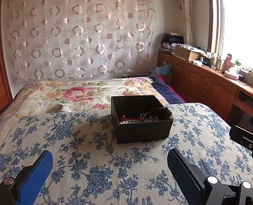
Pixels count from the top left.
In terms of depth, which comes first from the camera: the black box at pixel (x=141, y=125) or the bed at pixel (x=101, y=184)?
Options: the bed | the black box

the bed

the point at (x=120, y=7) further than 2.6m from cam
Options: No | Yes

No

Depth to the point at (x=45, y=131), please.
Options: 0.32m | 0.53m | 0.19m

0.32m

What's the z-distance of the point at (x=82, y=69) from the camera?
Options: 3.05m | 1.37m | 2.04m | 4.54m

2.04m

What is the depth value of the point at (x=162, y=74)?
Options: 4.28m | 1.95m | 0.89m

1.95m

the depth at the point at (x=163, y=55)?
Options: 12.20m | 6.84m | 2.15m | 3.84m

2.15m

